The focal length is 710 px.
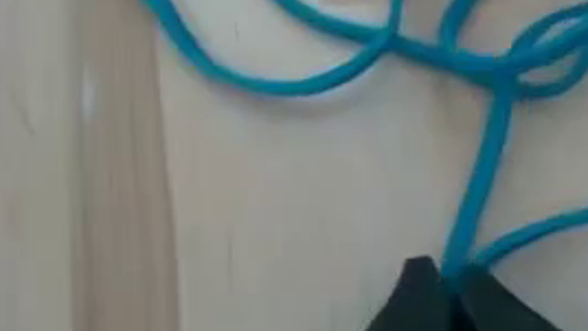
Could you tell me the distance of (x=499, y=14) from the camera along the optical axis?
0.401 ft

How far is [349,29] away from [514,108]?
1.20 inches

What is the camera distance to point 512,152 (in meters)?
0.11

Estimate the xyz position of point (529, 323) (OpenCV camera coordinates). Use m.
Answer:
(0.029, 0.019, 0.084)

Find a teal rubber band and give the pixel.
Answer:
(503, 132)

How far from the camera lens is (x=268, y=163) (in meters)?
0.11

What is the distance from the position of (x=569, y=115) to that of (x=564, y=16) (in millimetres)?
19

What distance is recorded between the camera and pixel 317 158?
0.11m

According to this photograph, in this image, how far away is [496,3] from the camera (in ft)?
0.40

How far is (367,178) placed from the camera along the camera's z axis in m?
0.11

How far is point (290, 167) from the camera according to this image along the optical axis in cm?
11.4

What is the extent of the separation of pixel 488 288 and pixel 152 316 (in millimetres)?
48

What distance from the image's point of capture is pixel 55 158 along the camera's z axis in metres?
0.11

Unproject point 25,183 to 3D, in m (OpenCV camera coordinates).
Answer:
(-0.040, 0.003, 0.113)
